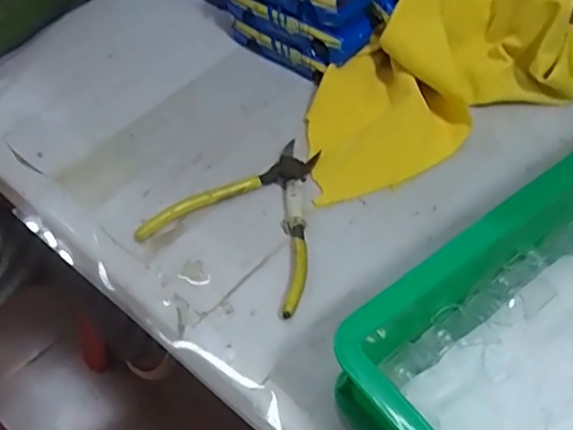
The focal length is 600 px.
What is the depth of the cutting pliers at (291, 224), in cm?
44.7
